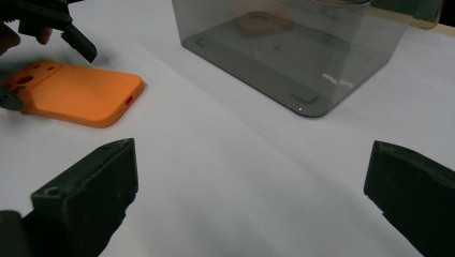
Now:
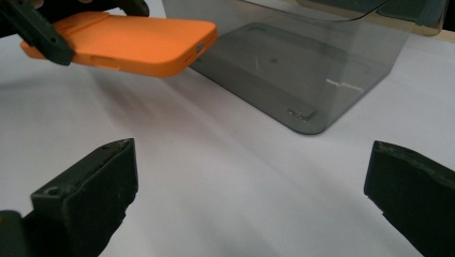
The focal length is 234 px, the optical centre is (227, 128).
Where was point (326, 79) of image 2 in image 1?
[328, 66]
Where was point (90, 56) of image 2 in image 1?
moved
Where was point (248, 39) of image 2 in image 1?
[254, 27]
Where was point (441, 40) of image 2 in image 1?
[437, 33]
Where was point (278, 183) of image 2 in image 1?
[281, 163]
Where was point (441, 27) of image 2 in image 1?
[437, 21]
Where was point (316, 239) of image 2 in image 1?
[316, 212]
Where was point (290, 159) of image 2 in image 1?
[292, 141]
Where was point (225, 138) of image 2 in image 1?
[231, 122]
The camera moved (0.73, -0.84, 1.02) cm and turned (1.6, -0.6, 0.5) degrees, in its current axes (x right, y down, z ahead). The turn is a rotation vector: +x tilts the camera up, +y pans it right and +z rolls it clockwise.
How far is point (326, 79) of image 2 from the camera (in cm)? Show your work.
In image 1: (328, 66)
Lens distortion: small
With the camera's turn undone = (328, 66) rotated by (-1.6, 0.6, -0.5) degrees = (330, 72)
Disparity in y = 72 - 79 = -7 px, too small to triangulate
Depth by eye: about 16.6 cm
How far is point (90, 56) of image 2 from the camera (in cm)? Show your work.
In image 1: it moved, so can't triangulate
Depth by eye: about 15.4 cm
